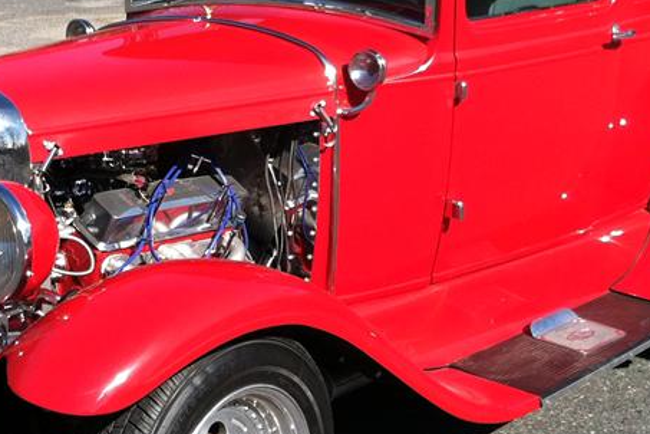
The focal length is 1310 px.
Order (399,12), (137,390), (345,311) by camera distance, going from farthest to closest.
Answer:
(399,12) > (345,311) > (137,390)

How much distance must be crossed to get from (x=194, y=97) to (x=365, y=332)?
802mm

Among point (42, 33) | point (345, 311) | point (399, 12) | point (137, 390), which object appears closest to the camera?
point (137, 390)

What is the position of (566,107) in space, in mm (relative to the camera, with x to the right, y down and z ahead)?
(815, -372, 4491)

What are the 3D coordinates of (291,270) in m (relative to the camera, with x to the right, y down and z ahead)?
(-0.10, 0.16, 3.93)

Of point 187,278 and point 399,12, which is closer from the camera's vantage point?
point 187,278

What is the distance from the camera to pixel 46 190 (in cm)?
346

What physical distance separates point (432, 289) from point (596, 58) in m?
1.01

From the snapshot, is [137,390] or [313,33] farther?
[313,33]

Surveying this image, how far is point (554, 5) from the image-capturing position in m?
4.48

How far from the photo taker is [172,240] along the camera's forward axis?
366cm

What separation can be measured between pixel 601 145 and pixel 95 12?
11.7m

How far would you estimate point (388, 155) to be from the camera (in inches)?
156

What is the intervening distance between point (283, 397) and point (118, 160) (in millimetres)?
831

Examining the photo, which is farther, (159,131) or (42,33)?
(42,33)

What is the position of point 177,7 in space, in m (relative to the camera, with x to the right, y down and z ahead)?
(-0.51, -0.72, 4.48)

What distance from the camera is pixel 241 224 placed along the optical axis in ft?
12.6

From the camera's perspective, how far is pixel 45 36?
1343 cm

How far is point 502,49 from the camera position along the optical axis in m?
4.22

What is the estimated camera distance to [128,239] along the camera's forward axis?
11.6ft

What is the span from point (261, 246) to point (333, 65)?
58 cm

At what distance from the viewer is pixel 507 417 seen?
3812mm

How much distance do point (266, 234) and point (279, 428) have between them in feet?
2.31
